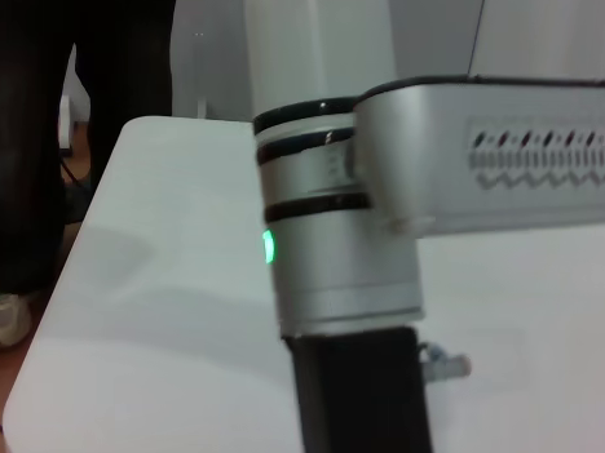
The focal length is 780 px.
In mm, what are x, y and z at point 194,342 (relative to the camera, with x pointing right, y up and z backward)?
(-64, -69, -463)

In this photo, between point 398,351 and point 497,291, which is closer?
point 398,351

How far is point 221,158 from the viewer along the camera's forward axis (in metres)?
0.651

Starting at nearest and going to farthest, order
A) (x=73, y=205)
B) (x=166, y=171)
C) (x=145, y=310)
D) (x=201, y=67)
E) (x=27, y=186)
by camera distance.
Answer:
(x=145, y=310) < (x=166, y=171) < (x=27, y=186) < (x=73, y=205) < (x=201, y=67)

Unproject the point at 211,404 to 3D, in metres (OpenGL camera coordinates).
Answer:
(-0.049, -0.096, -0.422)

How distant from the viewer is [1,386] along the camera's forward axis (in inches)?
53.23

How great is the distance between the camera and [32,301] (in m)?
1.432

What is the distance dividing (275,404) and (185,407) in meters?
0.049

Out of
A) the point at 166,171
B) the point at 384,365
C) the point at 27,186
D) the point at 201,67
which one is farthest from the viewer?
the point at 201,67

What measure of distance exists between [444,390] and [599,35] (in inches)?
41.09

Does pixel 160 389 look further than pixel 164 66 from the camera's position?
No

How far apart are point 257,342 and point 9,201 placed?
0.984 m

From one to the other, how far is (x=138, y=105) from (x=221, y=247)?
34.62 inches

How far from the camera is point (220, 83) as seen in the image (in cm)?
182.4

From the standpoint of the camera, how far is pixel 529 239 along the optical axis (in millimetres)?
590

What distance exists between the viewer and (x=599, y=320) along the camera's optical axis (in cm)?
51.6

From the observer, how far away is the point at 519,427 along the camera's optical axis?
42.9 cm

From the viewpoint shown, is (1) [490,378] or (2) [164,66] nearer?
(1) [490,378]

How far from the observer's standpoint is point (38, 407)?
0.410 m

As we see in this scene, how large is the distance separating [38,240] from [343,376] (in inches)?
47.83

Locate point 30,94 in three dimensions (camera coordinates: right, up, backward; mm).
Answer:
(-433, 210, -1244)

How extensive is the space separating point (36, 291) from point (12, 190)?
215mm

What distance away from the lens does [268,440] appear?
0.405 m
